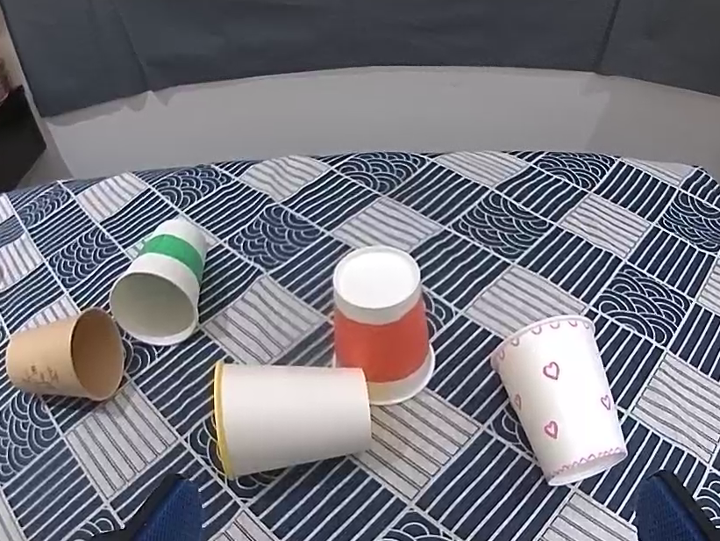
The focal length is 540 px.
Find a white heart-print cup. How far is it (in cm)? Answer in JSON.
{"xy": [552, 374], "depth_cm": 30.8}
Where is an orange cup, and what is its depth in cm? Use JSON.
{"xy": [381, 315], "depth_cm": 31.1}
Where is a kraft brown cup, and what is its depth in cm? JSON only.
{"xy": [60, 358], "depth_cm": 32.0}
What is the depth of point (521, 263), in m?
0.45
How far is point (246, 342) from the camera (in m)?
0.40
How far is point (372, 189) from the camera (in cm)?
52.2
